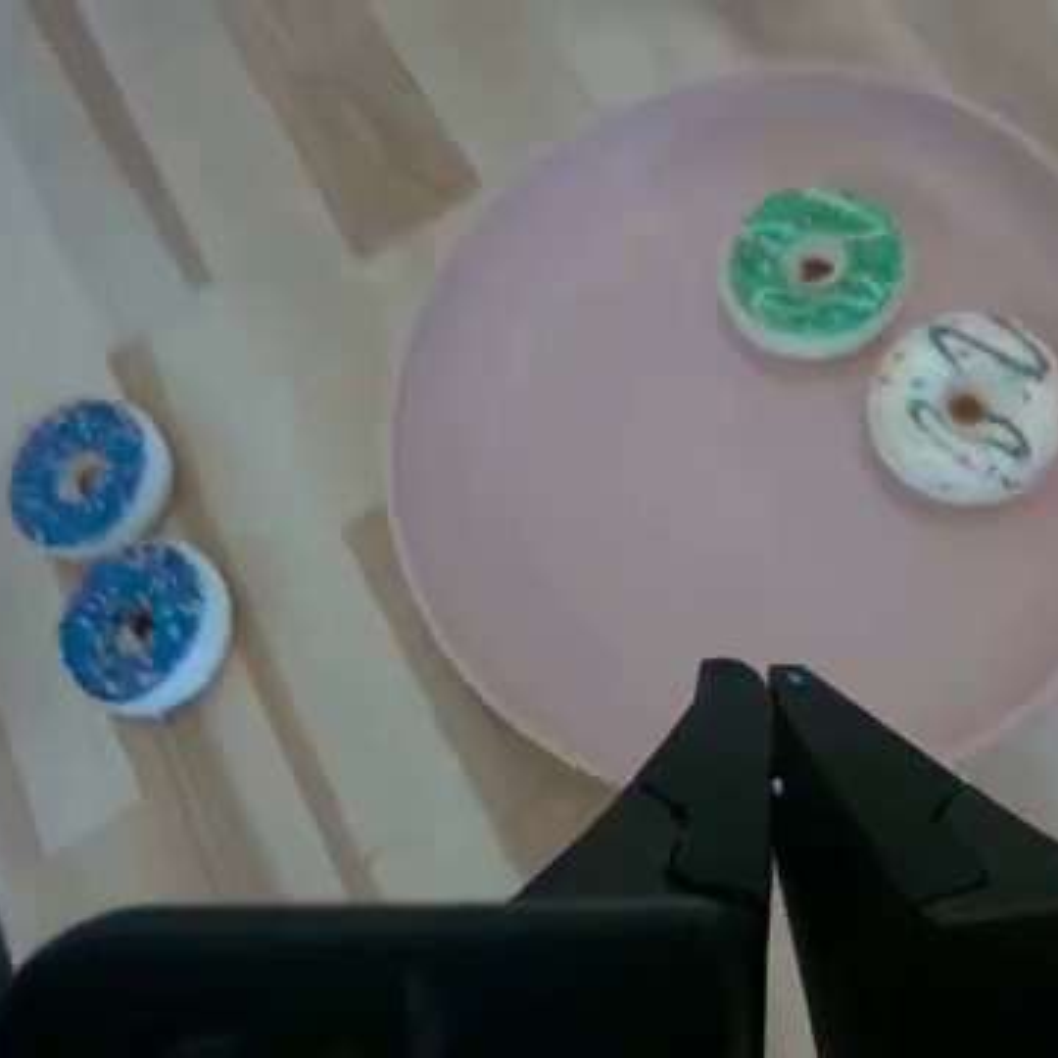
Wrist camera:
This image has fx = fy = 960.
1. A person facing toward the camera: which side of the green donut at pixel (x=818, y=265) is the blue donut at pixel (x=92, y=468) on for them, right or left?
Right
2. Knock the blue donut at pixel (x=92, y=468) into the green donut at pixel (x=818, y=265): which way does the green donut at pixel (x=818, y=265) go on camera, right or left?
Right
